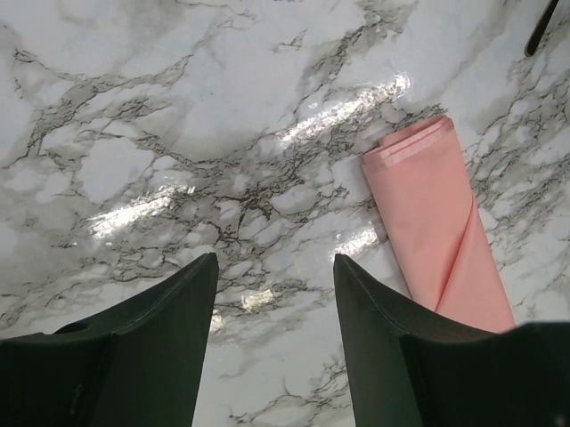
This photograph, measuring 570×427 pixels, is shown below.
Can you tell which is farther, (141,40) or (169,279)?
(141,40)

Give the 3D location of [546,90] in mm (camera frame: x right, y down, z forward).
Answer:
(259, -128, 345)

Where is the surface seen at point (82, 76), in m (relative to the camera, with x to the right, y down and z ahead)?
(-0.151, -0.105, 0.255)

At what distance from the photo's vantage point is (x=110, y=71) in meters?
0.258

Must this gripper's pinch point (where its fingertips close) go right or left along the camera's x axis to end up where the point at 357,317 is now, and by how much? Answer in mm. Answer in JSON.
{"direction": "right", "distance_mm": 26}

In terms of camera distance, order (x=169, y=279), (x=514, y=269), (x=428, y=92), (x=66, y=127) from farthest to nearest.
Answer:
1. (x=514, y=269)
2. (x=428, y=92)
3. (x=66, y=127)
4. (x=169, y=279)

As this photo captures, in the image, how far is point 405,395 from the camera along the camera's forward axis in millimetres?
61

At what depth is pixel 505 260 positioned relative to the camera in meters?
0.355

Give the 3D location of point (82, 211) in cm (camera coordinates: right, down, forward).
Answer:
(-15.6, -0.5, 26.3)

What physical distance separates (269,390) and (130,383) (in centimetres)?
27.2

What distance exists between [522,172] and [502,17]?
14.9 cm

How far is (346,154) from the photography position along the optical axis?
1.002 ft

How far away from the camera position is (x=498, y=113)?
1.101ft

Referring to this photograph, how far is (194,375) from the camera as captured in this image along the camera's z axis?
4.52 inches

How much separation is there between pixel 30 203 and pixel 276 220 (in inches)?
7.32

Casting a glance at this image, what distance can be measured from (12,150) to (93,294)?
121 millimetres

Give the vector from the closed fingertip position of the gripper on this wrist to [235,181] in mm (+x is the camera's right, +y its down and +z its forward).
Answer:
(-36, -48, 138)

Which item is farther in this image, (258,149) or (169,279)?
(258,149)

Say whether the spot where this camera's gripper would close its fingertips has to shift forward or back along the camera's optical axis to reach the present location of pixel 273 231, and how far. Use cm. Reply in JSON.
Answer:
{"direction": "forward", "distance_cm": 14.9}

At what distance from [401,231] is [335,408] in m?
0.179

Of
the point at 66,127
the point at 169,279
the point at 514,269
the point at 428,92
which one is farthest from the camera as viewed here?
the point at 514,269

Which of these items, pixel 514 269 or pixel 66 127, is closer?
pixel 66 127

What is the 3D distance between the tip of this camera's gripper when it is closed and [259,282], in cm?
15.6

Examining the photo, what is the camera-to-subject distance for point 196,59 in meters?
0.271

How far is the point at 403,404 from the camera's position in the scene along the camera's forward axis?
0.064 meters

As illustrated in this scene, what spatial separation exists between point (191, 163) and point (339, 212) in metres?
0.132

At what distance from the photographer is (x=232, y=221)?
289mm
